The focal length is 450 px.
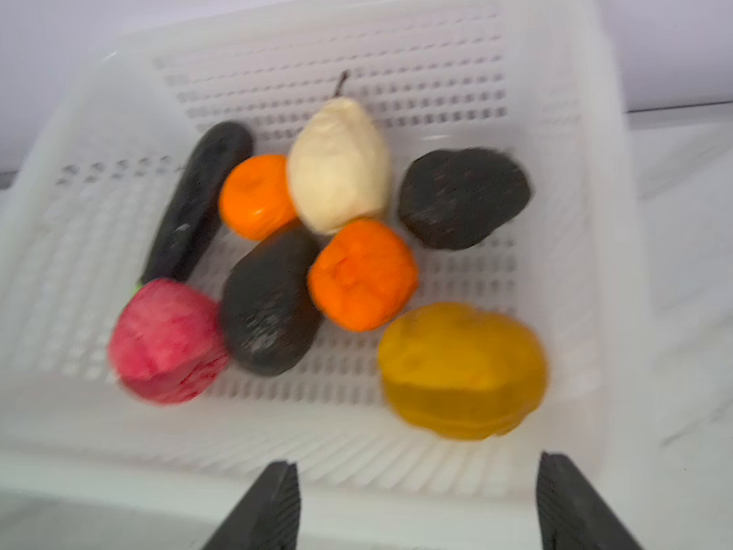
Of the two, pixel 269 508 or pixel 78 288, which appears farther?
pixel 78 288

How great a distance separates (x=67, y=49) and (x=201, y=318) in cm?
23.1

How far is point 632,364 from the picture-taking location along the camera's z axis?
16.2cm

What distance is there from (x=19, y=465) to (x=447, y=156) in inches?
10.19

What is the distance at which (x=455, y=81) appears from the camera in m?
0.293

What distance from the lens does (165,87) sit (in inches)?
14.20

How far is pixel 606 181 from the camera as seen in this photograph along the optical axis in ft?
0.603

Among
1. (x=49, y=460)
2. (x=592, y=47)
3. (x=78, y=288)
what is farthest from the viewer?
(x=78, y=288)

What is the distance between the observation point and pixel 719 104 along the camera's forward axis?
0.270 metres

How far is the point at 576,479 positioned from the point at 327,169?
8.88 inches

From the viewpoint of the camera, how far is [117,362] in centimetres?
28.5

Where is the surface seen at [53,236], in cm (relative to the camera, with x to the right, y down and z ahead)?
(-20.5, -2.6, 32.2)

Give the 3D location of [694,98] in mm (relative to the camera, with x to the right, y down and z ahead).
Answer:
(223, -112, 273)

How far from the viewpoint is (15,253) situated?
301 millimetres

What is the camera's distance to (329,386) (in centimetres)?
31.0

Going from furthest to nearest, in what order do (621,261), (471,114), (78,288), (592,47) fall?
(78,288), (471,114), (592,47), (621,261)

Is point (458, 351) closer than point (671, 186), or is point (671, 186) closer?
point (458, 351)

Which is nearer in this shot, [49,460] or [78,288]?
[49,460]

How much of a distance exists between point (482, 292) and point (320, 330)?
0.114 m

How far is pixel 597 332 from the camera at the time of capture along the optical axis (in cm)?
17.5

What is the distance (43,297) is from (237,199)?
13.3cm

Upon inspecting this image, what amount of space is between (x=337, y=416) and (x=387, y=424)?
1.33 inches

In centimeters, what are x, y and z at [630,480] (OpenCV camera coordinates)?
(9.2, 6.6, 15.4)
